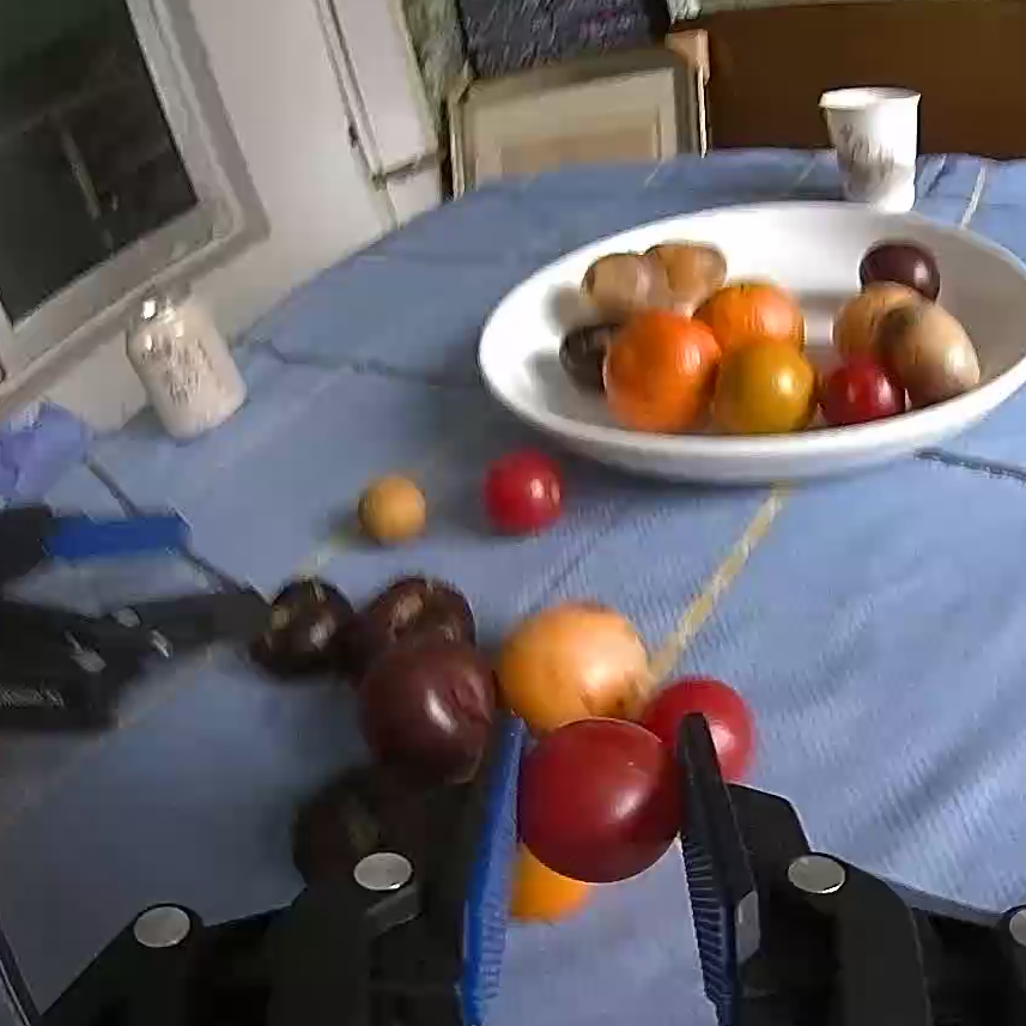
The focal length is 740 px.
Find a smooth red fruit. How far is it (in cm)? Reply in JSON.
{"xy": [600, 799], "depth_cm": 10.6}
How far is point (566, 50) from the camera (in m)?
1.405
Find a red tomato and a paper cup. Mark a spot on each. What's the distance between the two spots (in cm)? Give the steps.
Red tomato: at (521, 485), depth ~ 25.8 cm
Paper cup: at (873, 123), depth ~ 42.7 cm
Difference in the image plane ~ 34.8 cm
Depth difference = 42.7 - 25.8 = 16.9 cm
Distance = sqrt(difference in the image plane**2 + depth difference**2) = sqrt(34.8**2 + 16.9**2) = 38.7 cm
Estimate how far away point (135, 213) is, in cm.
117.2
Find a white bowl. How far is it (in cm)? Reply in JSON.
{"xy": [807, 248], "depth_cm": 38.7}
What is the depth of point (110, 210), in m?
1.130
